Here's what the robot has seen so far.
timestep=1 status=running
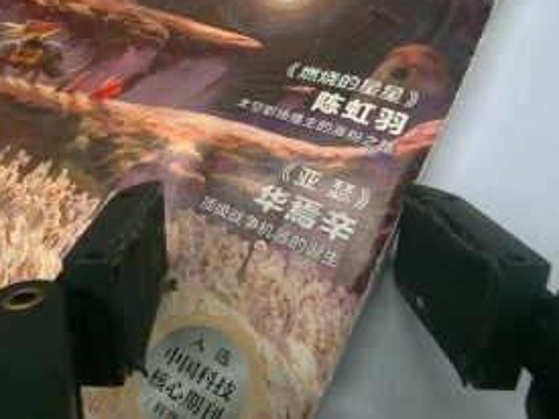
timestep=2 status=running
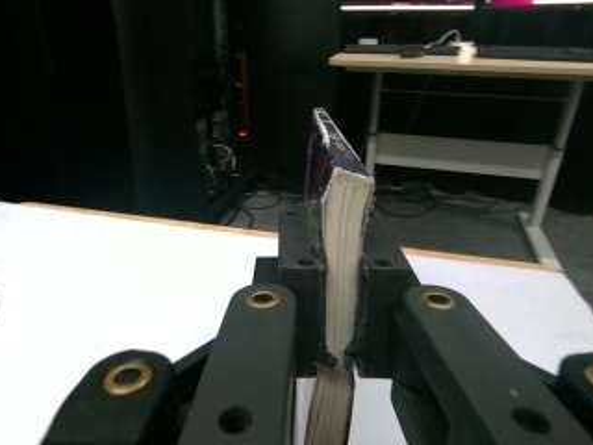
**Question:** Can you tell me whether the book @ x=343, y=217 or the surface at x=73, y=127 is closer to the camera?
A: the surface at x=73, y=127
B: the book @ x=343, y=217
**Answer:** B

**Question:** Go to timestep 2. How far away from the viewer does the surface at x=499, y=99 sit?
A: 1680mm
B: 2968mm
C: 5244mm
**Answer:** A

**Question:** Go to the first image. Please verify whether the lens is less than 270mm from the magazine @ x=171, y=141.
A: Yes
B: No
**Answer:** A

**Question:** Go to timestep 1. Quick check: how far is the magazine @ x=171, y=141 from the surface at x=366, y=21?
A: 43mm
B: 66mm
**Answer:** B

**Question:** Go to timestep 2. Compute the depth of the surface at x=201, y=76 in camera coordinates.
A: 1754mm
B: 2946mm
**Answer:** A

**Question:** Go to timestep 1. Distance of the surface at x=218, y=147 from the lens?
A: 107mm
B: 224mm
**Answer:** A

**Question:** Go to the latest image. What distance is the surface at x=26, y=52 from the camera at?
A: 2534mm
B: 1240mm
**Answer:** B

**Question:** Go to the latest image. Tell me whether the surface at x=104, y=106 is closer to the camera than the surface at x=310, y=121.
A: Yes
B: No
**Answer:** A

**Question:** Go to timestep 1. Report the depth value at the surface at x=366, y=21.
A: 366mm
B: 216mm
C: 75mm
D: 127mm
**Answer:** D

